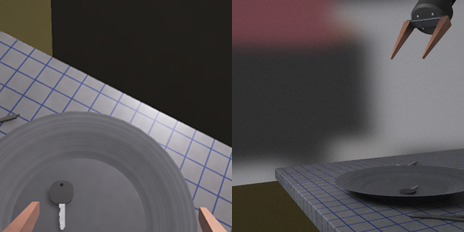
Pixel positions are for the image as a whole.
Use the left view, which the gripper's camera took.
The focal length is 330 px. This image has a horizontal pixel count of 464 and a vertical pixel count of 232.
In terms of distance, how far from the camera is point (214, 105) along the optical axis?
0.937 metres

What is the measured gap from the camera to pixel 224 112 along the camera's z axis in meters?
0.940

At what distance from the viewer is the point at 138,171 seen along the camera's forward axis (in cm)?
40.9

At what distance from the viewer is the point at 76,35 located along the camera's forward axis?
3.154ft

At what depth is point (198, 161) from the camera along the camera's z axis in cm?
43.7

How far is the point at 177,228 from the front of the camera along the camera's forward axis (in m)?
0.379

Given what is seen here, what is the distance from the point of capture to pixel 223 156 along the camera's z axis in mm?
446

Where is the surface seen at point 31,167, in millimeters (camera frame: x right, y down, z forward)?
(-99, 61, 393)

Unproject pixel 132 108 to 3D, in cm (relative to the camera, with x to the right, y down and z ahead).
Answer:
(2.3, -1.0, 45.7)

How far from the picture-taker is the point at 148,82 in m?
0.989

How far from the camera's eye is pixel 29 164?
393 millimetres

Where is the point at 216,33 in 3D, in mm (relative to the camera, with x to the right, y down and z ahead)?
(223, -183, 729)
